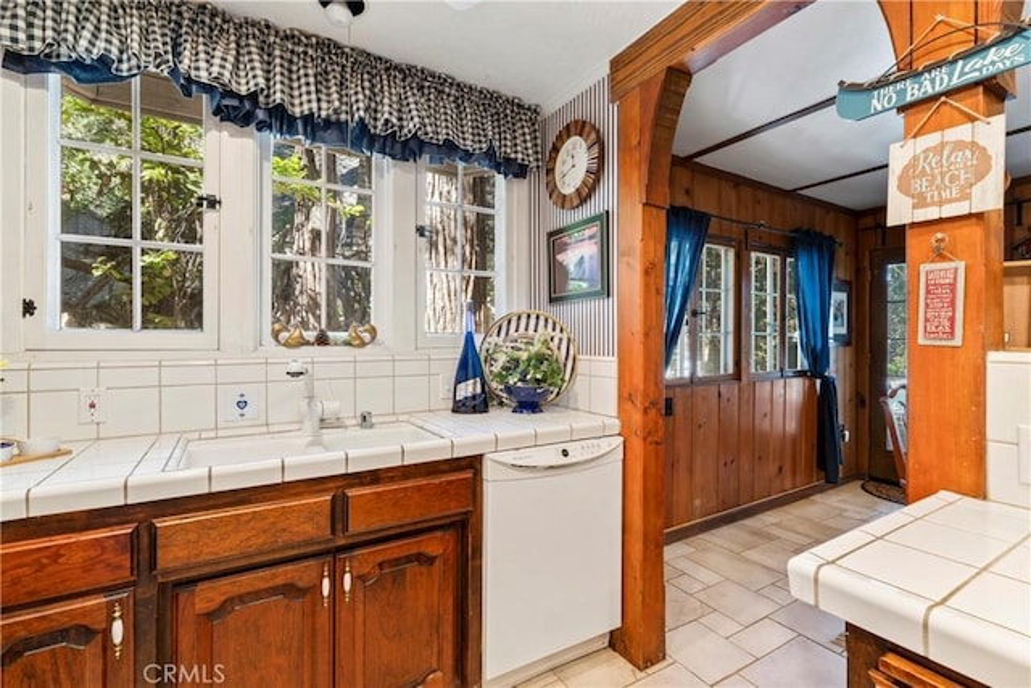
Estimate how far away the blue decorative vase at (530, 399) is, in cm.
203.9
